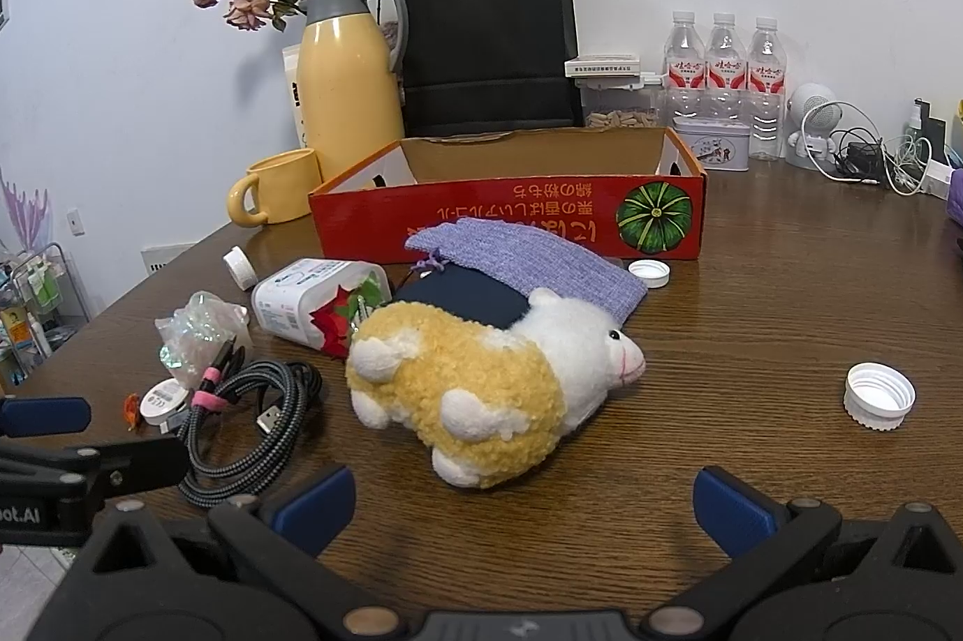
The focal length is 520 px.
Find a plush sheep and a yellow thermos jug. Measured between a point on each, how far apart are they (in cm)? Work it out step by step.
Plush sheep: at (491, 398), depth ≈ 18.8 cm
Yellow thermos jug: at (348, 65), depth ≈ 56.6 cm
Gap in the image plane ≈ 43.4 cm
Depth gap = 56.6 - 18.8 = 37.8 cm
Distance = √(gap in the image plane² + depth gap²) = √(43.4² + 37.8²) = 57.6 cm
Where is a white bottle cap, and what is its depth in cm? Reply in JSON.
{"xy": [880, 395], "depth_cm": 22.0}
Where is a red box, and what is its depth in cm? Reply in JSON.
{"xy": [628, 194], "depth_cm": 37.4}
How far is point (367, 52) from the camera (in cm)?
57.2
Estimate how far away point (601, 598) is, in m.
0.171
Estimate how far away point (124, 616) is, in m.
0.043
